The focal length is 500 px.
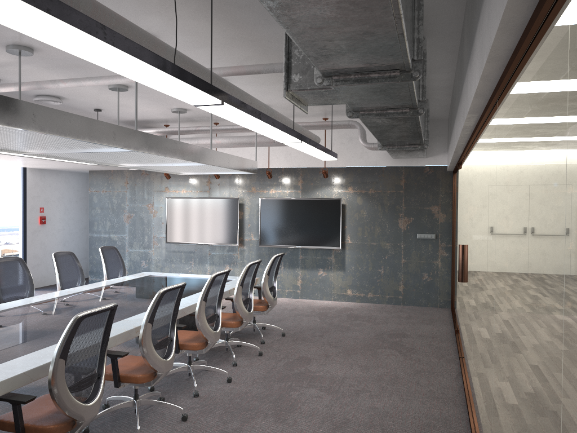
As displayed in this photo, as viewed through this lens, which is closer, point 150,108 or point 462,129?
point 462,129

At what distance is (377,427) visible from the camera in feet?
13.3

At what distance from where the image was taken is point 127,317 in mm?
4662

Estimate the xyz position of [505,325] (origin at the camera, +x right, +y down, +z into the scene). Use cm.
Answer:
(104, 52, 238)

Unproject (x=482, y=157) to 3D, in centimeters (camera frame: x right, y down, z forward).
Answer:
(142, -43, 366)

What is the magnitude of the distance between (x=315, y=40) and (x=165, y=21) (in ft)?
6.93

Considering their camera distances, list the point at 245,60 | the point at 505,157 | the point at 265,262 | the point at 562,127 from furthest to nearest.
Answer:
1. the point at 265,262
2. the point at 245,60
3. the point at 505,157
4. the point at 562,127

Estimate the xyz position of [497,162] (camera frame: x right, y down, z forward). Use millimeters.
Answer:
(1161, -298, 2772)

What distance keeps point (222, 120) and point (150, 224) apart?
295 cm

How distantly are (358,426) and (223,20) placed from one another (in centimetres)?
354

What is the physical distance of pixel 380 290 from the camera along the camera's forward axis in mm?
9231

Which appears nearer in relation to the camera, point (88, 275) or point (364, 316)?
point (364, 316)

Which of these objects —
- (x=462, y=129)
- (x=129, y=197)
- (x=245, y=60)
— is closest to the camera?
(x=462, y=129)

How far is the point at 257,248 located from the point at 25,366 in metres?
6.78

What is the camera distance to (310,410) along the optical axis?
4400mm

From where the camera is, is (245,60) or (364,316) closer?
(245,60)

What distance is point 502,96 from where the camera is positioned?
2623 mm

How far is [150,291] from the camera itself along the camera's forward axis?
604 centimetres

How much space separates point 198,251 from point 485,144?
24.9ft

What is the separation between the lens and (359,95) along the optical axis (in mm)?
3945

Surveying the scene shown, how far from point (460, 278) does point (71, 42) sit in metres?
5.00

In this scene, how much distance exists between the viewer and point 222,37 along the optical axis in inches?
182

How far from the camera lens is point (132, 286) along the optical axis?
640 centimetres
